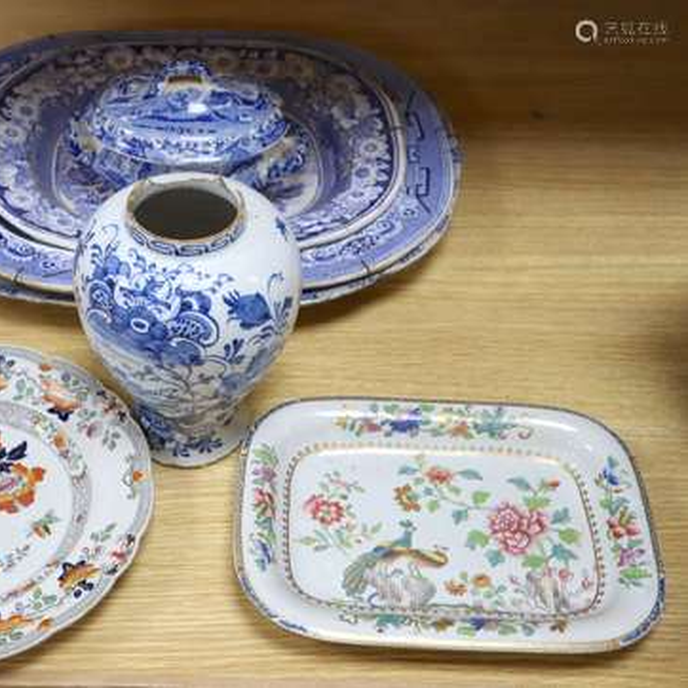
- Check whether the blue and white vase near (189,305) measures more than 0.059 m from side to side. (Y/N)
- Y.
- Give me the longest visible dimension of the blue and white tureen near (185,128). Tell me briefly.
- Maybe 0.184 m.
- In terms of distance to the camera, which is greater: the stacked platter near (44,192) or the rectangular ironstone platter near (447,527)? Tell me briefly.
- The stacked platter.
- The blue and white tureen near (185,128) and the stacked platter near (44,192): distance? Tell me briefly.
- Around 0.122 m, point to point.
